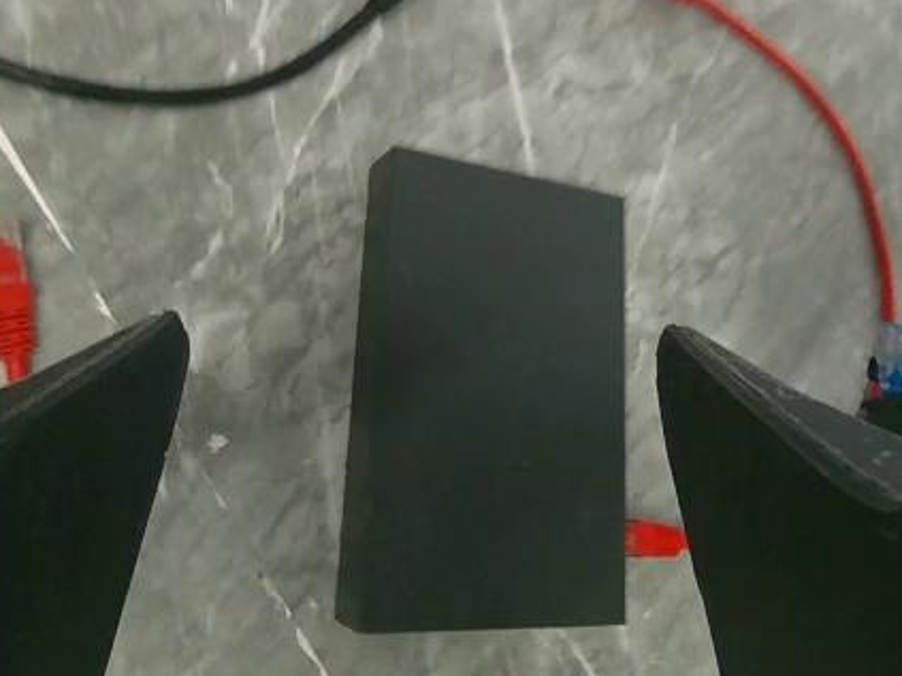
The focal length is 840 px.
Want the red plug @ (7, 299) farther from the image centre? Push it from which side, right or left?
right
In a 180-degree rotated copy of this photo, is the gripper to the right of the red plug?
no
